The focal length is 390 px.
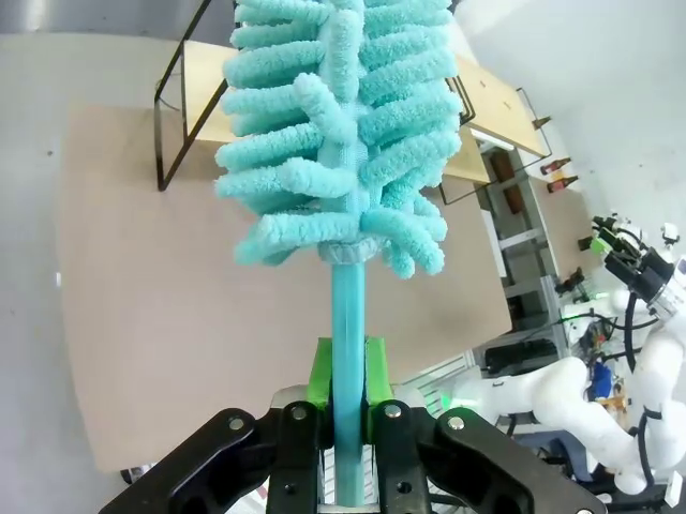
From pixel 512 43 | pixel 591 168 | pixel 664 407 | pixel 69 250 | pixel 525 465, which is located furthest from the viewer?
pixel 591 168

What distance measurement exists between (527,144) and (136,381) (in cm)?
91.9

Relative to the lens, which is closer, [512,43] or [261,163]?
[261,163]

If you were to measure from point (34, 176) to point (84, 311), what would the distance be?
108.8cm

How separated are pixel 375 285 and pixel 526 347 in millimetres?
2015

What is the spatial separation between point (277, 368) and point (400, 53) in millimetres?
624

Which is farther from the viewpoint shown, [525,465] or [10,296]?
[10,296]

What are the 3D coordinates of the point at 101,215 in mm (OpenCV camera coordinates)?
(-384, -75, 529)

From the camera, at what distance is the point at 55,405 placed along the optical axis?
101.2 cm

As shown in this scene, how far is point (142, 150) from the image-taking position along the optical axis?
1.950 ft

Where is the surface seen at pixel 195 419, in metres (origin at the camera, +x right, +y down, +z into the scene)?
(-0.231, 0.242, 0.541)

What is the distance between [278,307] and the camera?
2.266 ft

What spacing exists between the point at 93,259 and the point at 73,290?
59 mm

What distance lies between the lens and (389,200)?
105 mm

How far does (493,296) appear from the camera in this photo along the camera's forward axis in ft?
3.808

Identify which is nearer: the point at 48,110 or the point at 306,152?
the point at 306,152

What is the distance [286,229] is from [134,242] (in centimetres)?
56.2

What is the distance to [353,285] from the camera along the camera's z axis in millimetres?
112

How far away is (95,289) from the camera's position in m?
0.500

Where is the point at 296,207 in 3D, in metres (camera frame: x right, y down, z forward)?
(-0.013, -0.015, 0.104)

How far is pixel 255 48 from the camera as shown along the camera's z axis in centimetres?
10.1

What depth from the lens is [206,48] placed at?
21.37 inches

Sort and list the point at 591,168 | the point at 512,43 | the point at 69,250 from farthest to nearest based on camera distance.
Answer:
the point at 591,168
the point at 512,43
the point at 69,250
